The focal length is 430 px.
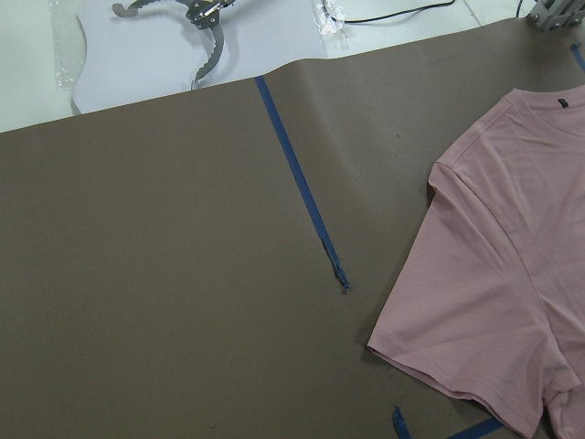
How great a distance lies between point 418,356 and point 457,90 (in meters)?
0.31

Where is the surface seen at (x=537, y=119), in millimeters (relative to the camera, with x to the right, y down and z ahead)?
(283, -119, 490)

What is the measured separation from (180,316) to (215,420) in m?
0.09

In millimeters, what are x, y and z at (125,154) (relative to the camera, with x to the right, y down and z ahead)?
(-165, -67, 420)

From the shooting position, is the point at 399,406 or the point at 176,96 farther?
the point at 176,96

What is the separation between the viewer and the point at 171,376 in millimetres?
351

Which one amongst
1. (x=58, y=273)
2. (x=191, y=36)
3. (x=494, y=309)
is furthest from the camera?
(x=191, y=36)

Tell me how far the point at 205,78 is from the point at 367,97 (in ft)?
0.78

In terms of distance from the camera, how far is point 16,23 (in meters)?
0.58

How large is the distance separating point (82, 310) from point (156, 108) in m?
0.21

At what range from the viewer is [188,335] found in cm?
36.4

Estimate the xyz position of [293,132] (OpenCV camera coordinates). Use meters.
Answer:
(0.001, -0.095, 0.449)

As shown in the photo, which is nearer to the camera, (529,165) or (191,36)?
(529,165)

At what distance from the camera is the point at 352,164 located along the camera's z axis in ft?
1.45

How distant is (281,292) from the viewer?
386 mm

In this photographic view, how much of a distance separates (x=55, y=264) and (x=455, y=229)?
0.38 meters

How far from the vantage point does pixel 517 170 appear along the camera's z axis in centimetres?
46.1

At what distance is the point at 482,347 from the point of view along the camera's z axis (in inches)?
15.11

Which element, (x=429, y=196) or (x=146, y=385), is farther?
(x=429, y=196)

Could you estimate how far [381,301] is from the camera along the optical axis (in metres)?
0.39

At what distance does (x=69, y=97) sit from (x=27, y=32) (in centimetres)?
12.8

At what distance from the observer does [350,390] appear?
1.183 ft

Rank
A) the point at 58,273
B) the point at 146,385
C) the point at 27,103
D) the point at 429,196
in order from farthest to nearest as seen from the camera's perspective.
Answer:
1. the point at 27,103
2. the point at 429,196
3. the point at 58,273
4. the point at 146,385
